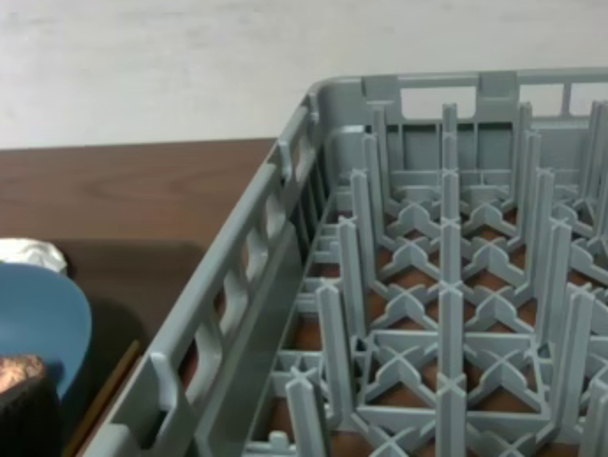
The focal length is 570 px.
right shift needed to reach the grey rack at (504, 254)? Reply YES or NO.
YES
What's the along-axis gap between the gripper tips and the grey rack? I need it in inches. No need to be exact. Leave out the unit.
10
